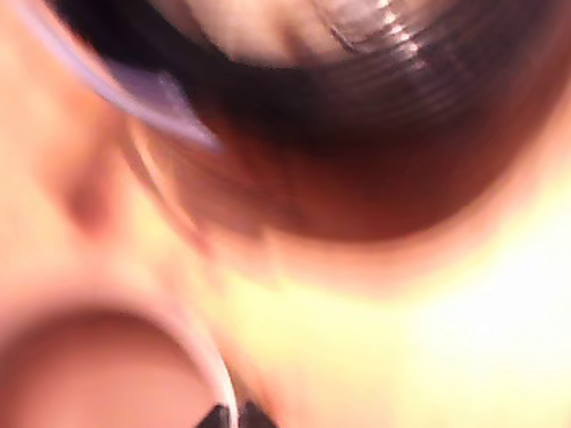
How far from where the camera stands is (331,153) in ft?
1.490

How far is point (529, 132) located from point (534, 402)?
14.8 centimetres

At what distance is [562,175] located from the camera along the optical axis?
1.368 ft

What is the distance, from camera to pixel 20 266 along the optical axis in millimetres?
485

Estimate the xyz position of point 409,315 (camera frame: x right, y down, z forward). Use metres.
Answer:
(0.068, 0.056, 0.412)

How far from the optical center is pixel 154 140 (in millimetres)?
490

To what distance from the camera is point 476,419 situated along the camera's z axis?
38.8cm

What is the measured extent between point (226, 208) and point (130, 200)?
6.8cm

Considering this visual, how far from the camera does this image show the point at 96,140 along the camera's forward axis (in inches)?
19.71

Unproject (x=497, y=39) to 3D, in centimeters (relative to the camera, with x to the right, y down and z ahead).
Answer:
(11.1, -9.2, 41.4)

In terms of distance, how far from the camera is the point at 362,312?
0.419 meters

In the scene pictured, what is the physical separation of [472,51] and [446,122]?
0.042 metres

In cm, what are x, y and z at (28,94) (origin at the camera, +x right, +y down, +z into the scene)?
(-18.8, -8.8, 52.8)

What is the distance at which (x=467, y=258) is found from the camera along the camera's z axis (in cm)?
41.5

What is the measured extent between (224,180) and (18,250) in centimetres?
15.3

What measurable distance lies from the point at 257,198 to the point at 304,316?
82 mm

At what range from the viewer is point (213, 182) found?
0.469 metres

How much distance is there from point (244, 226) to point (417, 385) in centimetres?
13.9
